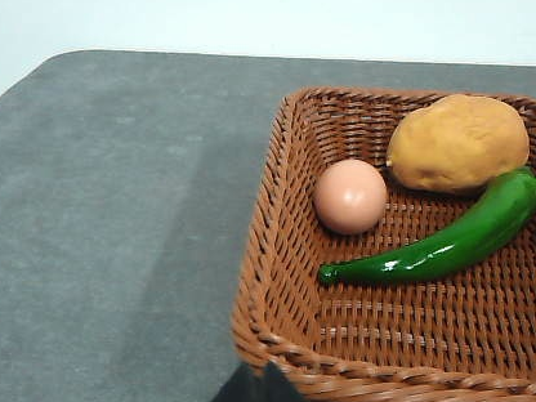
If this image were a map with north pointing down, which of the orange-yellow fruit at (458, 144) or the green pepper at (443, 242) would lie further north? the green pepper
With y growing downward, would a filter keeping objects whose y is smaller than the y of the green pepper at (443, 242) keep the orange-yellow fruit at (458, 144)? yes
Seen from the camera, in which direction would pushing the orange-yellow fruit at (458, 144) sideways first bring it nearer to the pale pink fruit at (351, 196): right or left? left
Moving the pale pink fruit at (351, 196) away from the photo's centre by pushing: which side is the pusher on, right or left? left
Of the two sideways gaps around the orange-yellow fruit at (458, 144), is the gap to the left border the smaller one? no
